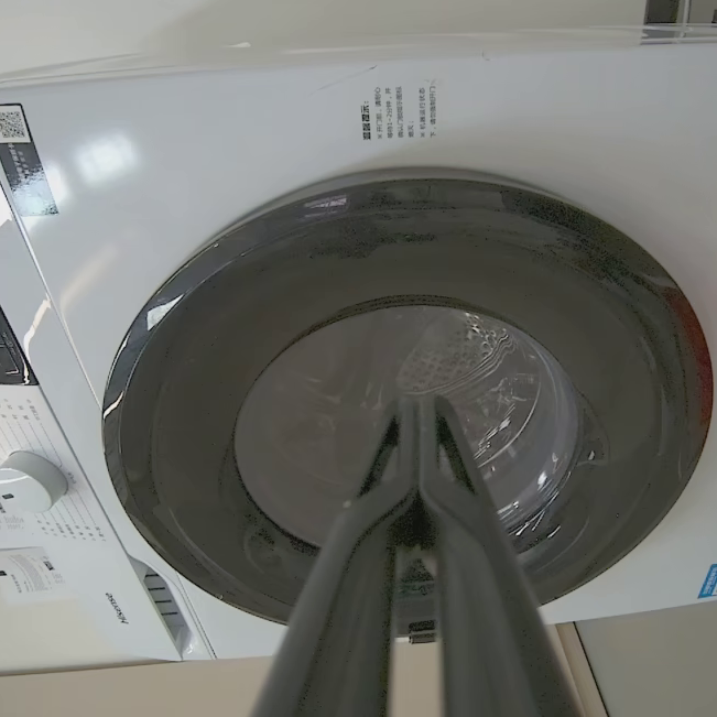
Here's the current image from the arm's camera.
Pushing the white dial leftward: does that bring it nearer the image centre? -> No.
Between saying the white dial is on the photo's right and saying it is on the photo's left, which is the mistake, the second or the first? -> The first.
